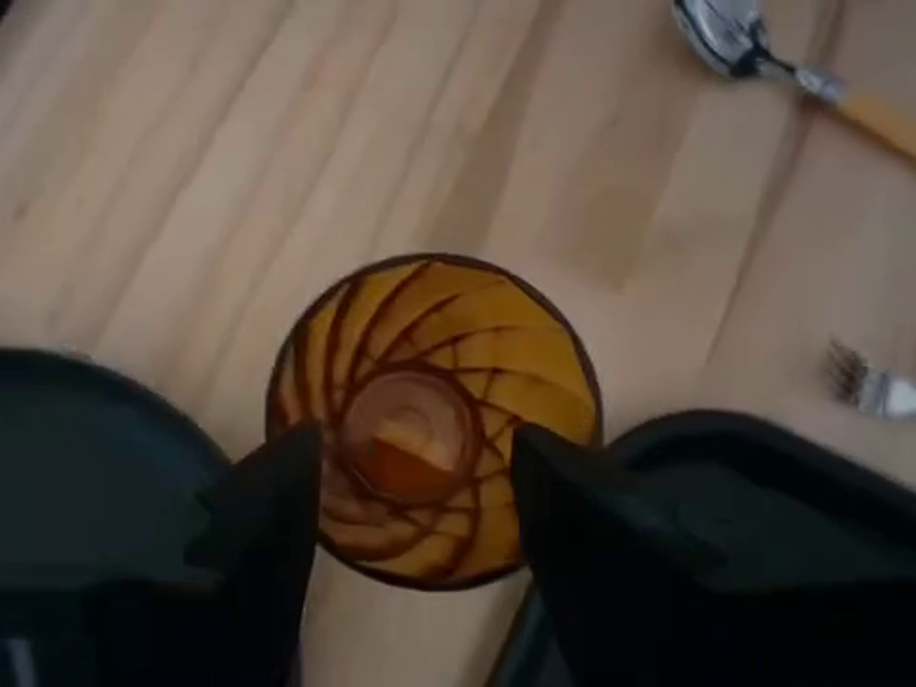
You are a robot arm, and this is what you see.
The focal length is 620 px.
The side of the image the orange handle at (x=911, y=136) must move toward to reach the spoon at (x=741, y=46) is the left.
The direction the fork at (x=873, y=390) must move sideways to be horizontally centred in the image is left.
